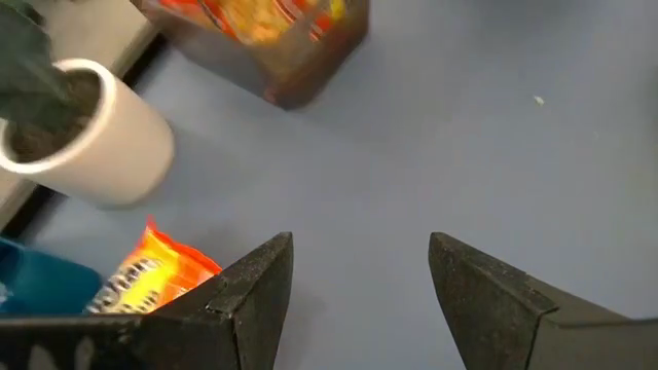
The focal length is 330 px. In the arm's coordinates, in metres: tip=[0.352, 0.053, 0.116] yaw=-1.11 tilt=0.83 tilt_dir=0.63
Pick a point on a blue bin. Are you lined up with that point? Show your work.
Blue bin: pixel (51, 287)
Spot straight below the gripper: (380, 299)
Offset right in the picture ≈ -0.209 m
Offset up in the picture ≈ 0.006 m
Picture right, in the arm's axes = (cos(yaw), sin(yaw)) = (cos(-1.11), sin(-1.11)) = (0.445, -0.896)
Picture up, in the arm's axes = (-sin(yaw), cos(yaw)) = (0.896, 0.445)
Move = offset right × picture right + offset up × picture up = -0.209 × (0.445, -0.896) + 0.006 × (0.896, 0.445) = (-0.088, 0.190) m
Goal = tip + move = (0.352, 0.053) + (-0.088, 0.190) = (0.264, 0.243) m
Distance to move = √((-0.088)² + 0.190²) = 0.209 m
Lined up (within 0.02 m)? 0.209 ≥ 0.02, so no
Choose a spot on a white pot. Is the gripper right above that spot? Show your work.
White pot: pixel (108, 169)
Spot straight below the gripper: (380, 299)
Offset right in the picture ≈ -0.191 m
Offset up in the picture ≈ 0.089 m
Picture right, in the arm's axes = (cos(yaw), sin(yaw)) = (cos(-1.11), sin(-1.11)) = (0.445, -0.896)
Picture up, in the arm's axes = (-sin(yaw), cos(yaw)) = (0.896, 0.445)
Move = offset right × picture right + offset up × picture up = -0.191 × (0.445, -0.896) + 0.089 × (0.896, 0.445) = (-0.005, 0.211) m
Goal = tip + move = (0.352, 0.053) + (-0.005, 0.211) = (0.347, 0.264) m
Distance to move = √((-0.005)² + 0.211²) = 0.211 m
Lined up (within 0.02 m)? 0.211 ≥ 0.02, so no
